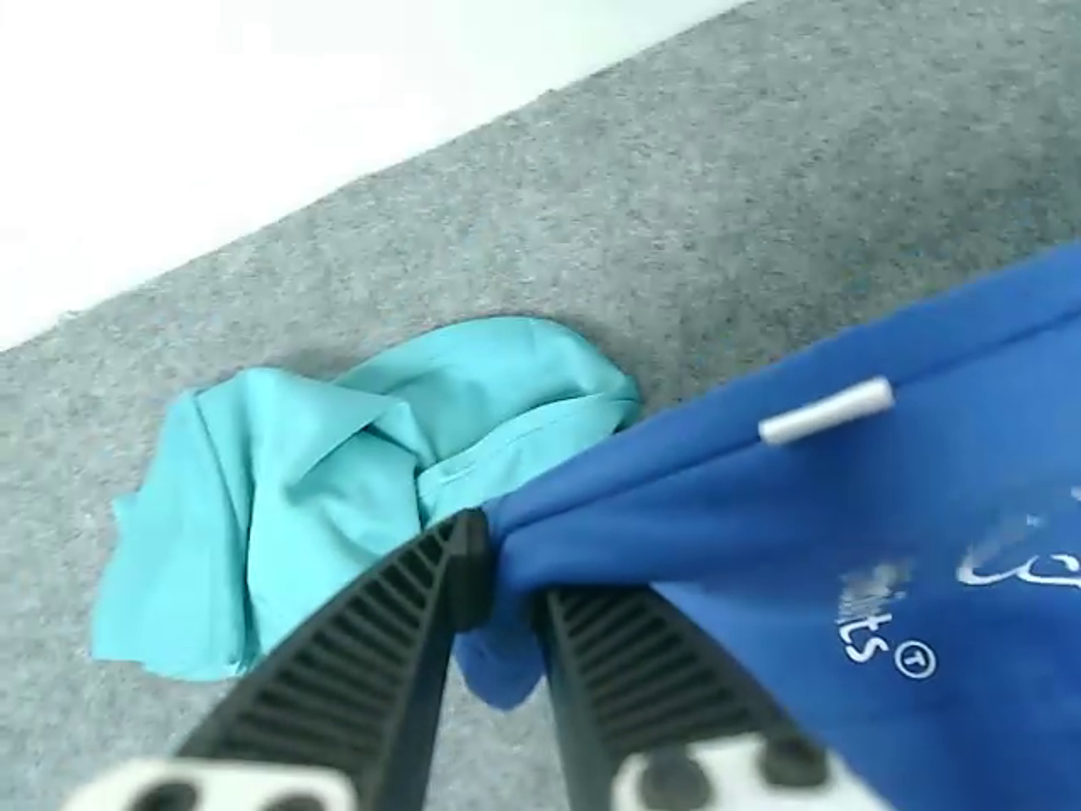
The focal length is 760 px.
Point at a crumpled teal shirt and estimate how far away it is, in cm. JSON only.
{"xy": [338, 475], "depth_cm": 29.2}
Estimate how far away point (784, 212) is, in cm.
32.6
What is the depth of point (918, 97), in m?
0.32
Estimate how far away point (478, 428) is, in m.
0.32
